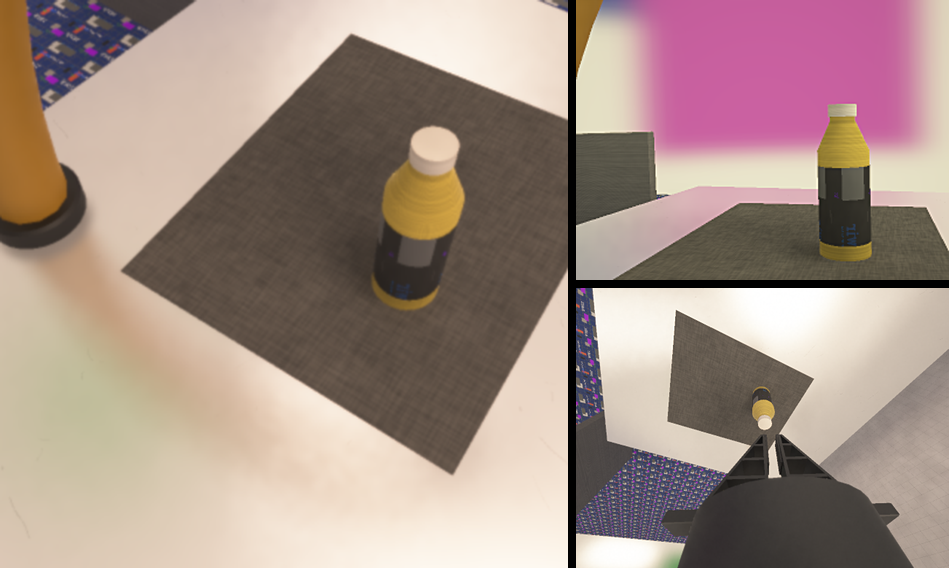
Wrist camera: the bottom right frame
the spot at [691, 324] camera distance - 12.7in.
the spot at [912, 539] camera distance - 15.4in.
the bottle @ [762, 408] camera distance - 12.4in.
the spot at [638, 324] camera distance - 12.5in.
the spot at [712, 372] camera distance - 15.2in.
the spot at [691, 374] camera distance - 15.1in.
